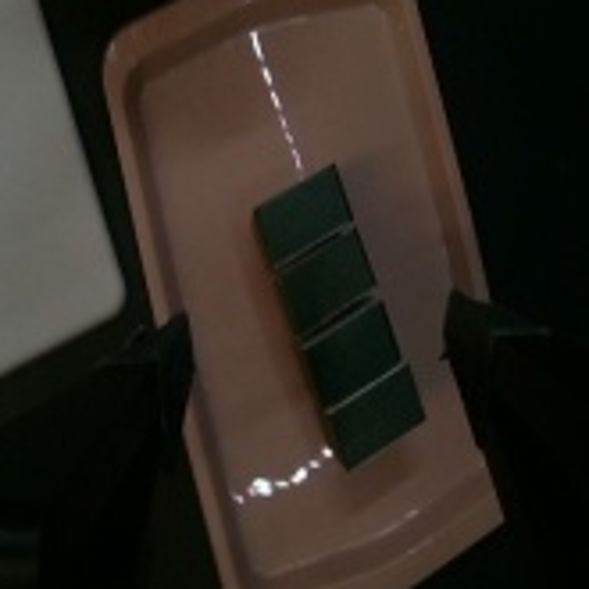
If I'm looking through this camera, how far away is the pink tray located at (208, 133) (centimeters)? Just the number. 26.6
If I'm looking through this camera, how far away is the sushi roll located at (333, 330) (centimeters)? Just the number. 23.4
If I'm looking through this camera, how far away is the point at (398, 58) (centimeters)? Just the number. 28.2
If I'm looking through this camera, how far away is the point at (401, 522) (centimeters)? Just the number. 27.3
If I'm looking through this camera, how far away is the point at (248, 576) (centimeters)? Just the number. 25.9
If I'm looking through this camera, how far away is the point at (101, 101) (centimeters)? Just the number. 25.8
